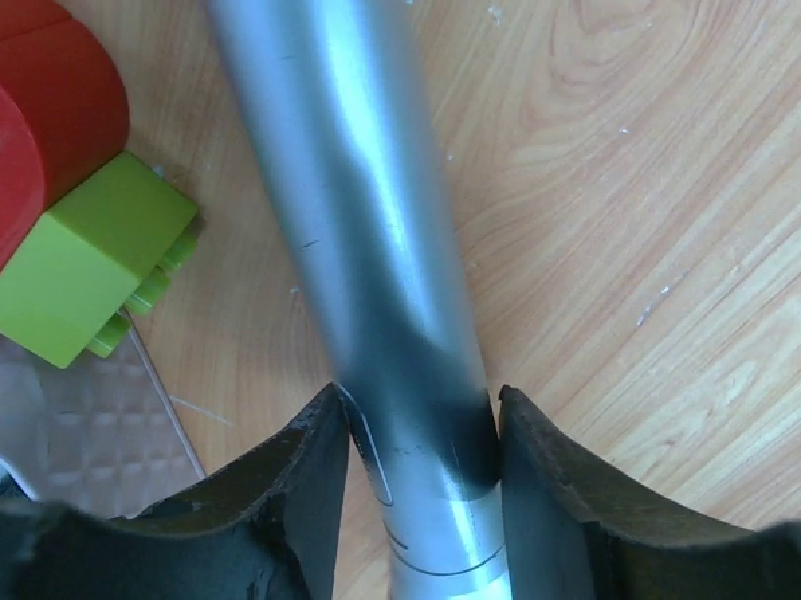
Based on the photo, the length of the green block located at (x=106, y=244) is estimated at 0.044m.
By my estimate, the green block located at (x=106, y=244) is 0.104m from the camera.
The camera is separated from the metal tube located at (x=319, y=63) by 0.088m.
